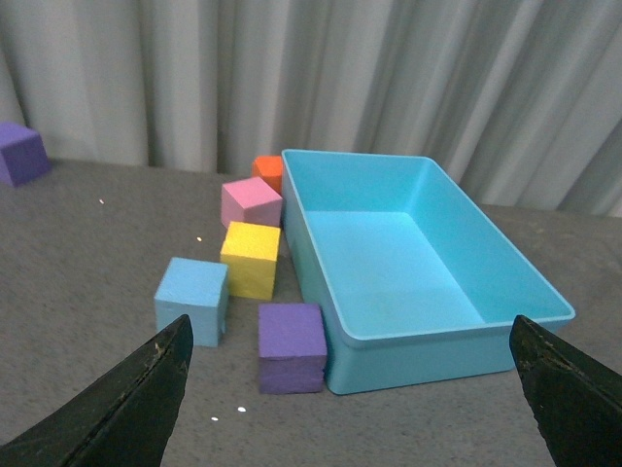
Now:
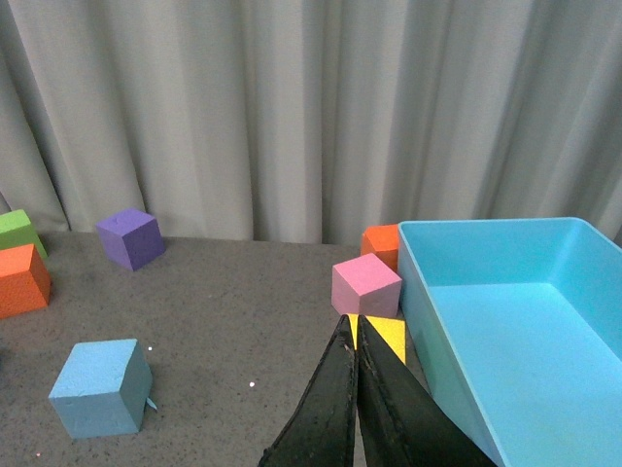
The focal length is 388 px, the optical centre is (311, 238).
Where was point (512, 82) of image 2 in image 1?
[385, 35]
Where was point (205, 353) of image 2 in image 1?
[96, 259]
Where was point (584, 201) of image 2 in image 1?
[440, 150]
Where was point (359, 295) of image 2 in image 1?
[243, 208]
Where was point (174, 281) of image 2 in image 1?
[62, 198]
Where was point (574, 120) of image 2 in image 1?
[433, 76]
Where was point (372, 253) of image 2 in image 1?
[259, 177]
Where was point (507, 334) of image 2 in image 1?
[367, 247]
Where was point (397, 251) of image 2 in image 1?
[280, 177]
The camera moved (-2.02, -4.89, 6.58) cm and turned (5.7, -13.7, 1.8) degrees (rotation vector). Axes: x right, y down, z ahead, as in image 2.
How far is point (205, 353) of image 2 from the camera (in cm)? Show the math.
Match in image 1: (96, 259)
Lens distortion: small
With the camera's turn undone = (96, 259) rotated by (-5.7, 13.7, -1.8) degrees = (205, 299)
Shift in y = 299 - 353 = -54 px
Pixels from centre = 299 - 238 = 61 px
Depth = (focal length * move down - pixels from centre * move ahead) / shift = (388 * (-4.89) - 61 * 6.58) / (-54) = (-1897.32 - 401.38) / (-54) = -2298.7 / (-54) = 42.6 cm
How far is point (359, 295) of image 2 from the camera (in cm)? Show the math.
Match in image 1: (243, 208)
Lens distortion: small
With the camera's turn undone = (243, 208) rotated by (-5.7, 13.7, -1.8) degrees = (336, 248)
Shift in y = 248 - 295 = -47 px
Pixels from centre = 248 - 238 = 10 px
Depth = (focal length * move down - pixels from centre * move ahead) / shift = (388 * (-4.89) - 10 * 6.58) / (-47) = (-1897.32 - 65.8) / (-47) = -1963.12 / (-47) = 41.8 cm
